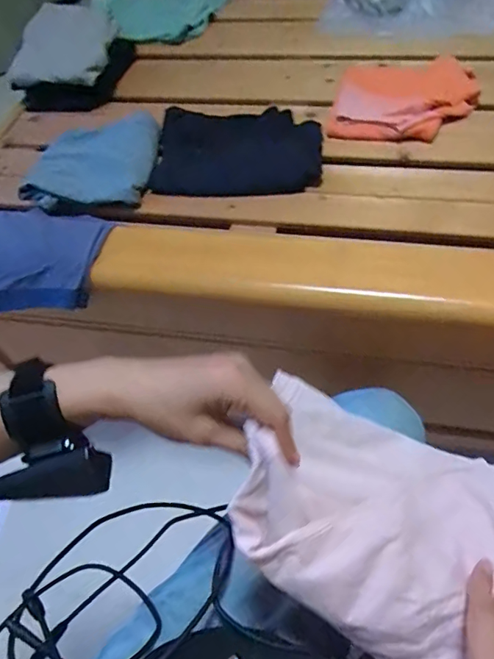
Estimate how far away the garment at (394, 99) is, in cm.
86.8
